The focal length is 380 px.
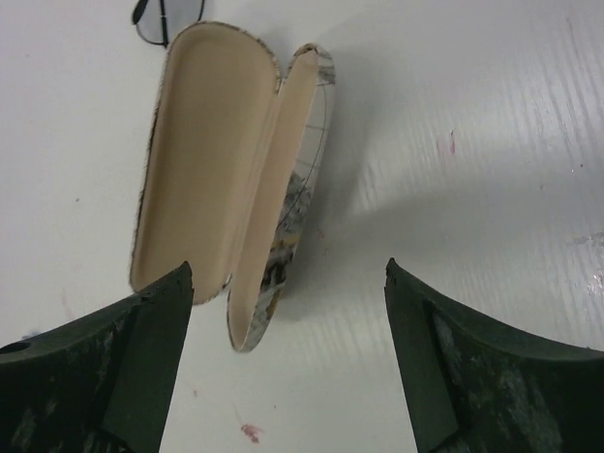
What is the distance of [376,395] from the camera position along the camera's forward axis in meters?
0.223

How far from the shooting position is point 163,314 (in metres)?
0.119

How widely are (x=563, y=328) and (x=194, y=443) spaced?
10.27 inches

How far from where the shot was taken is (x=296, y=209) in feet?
0.563

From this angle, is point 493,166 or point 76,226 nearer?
point 493,166

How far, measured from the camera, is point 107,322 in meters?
0.092

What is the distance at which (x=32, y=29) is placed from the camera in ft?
0.921

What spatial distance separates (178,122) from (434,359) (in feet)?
0.554

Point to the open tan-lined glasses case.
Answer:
[214,157]

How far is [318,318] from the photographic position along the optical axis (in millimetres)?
229

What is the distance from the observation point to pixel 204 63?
194 mm

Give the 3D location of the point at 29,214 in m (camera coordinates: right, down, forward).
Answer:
(-0.228, -0.010, 0.316)

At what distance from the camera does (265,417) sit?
25.6 cm

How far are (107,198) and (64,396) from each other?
23.6 cm

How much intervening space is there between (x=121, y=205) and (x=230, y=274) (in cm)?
10.5

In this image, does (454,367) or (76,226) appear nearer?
(454,367)

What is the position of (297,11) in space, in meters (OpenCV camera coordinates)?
(-0.002, -0.116, 0.204)

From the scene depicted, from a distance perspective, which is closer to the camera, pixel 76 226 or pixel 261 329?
pixel 261 329
